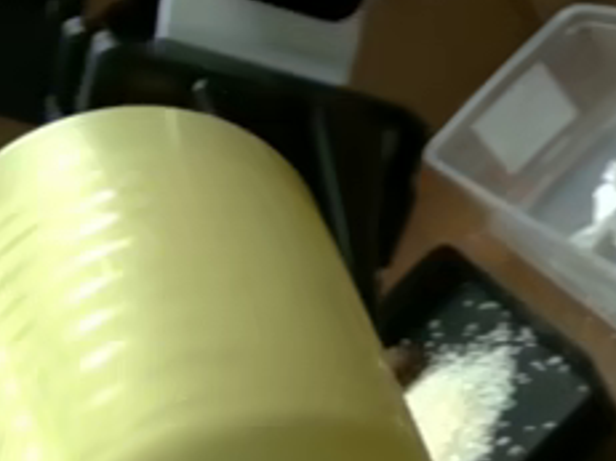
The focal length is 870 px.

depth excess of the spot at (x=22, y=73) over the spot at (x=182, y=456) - 18 cm
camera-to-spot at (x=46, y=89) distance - 28 cm
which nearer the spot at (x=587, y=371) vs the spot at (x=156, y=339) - the spot at (x=156, y=339)
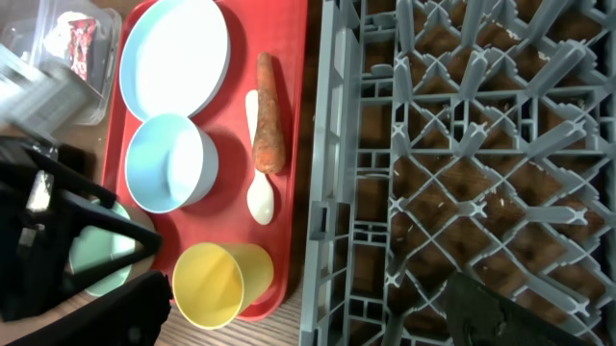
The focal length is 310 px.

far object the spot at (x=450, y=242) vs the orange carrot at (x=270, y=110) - the orange carrot at (x=270, y=110)
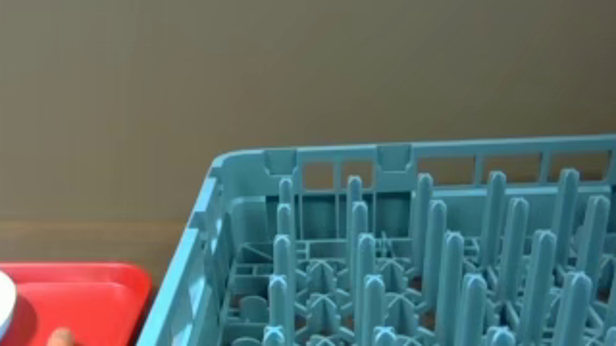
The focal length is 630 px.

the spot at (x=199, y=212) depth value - 42 cm
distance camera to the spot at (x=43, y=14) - 59 cm
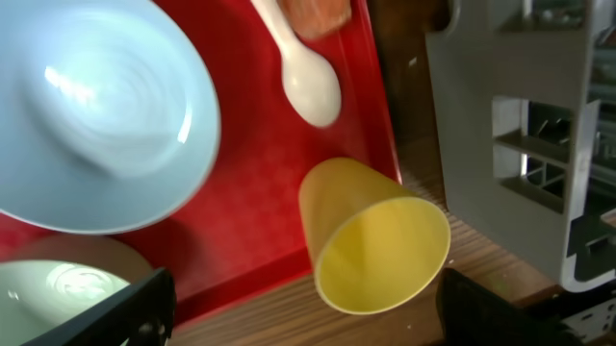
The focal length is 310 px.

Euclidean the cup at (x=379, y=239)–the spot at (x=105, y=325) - 16 cm
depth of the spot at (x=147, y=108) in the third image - 62 cm
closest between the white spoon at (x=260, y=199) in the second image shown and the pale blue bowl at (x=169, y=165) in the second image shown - the white spoon
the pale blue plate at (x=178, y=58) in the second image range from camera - 42 cm
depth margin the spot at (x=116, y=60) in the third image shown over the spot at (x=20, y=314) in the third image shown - 13 cm
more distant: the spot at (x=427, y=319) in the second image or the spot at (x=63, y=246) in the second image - the spot at (x=427, y=319) in the second image
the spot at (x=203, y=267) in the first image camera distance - 12 cm
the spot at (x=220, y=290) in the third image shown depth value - 45 cm
